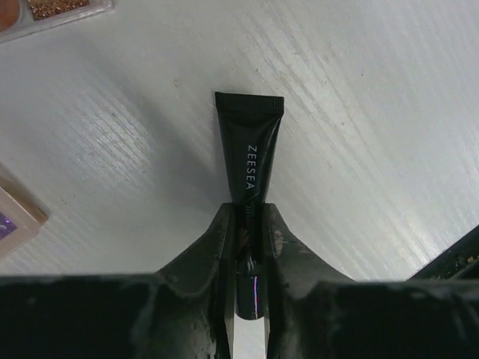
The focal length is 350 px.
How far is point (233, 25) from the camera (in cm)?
13.0
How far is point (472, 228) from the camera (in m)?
0.182
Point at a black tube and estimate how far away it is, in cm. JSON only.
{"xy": [250, 113], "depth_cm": 13.3}
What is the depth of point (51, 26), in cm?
11.6
